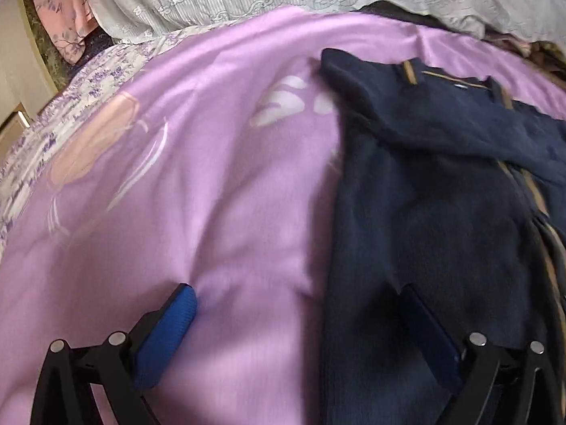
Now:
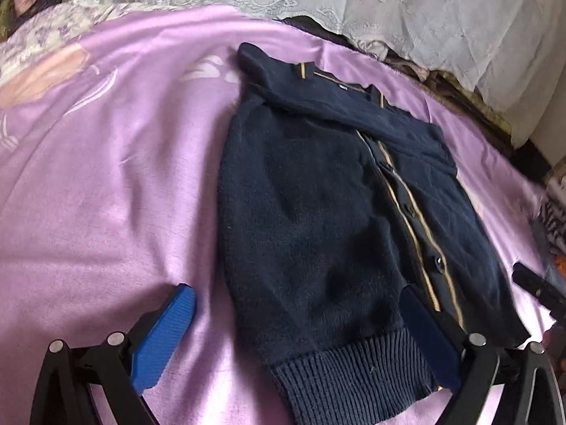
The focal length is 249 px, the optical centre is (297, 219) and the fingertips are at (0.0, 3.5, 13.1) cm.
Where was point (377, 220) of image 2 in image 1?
[533, 323]
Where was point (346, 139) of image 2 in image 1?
[492, 182]
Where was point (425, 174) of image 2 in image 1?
out of view
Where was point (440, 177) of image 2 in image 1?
out of view
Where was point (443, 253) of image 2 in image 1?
out of view
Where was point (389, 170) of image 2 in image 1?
[543, 223]
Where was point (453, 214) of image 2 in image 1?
out of view
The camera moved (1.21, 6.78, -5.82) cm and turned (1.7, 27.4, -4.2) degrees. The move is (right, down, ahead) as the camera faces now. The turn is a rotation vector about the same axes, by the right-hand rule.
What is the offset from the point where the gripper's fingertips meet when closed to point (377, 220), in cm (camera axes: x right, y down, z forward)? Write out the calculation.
Same point in image 1: (533, 323)
Lens distortion: too large to triangulate
Depth by eye ≈ 18.2 cm
Right of the camera ≈ 6.1 cm
Down from the camera ≈ 0.0 cm
From the fingertips = (right, down, depth) − fingertips = (6.1, 0.0, 18.2) − (0.0, 3.5, 13.1) = (6.1, -3.5, 5.1) cm
Would closing now pinch that exact spot? no
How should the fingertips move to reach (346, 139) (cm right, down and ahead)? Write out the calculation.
Same point in image 1: (492, 182)
Lens distortion: significant, but it mostly cancels in the depth
With the camera's turn undone = (492, 182) rotated by (-1.7, -27.4, 4.2) degrees = (345, 204)
Shift in y = 204 − 139 = 65 px
Pixels from centre = 204 − 219 = -15 px
Depth = (focal length × move down − pixels from centre × move ahead) / shift = (249 × 6.78 − (-15) × (-5.82)) / 65 = (1688.22 − 87.3) / 65 = 1600.92 / 65 = 24.6 cm
Right of the camera ≈ 5.1 cm
Down from the camera ≈ -8.4 cm
From the fingertips = (right, down, depth) − fingertips = (5.1, -8.4, 24.6) − (0.0, 3.5, 13.1) = (5.1, -11.9, 11.5) cm
Would closing now pinch that exact spot? no
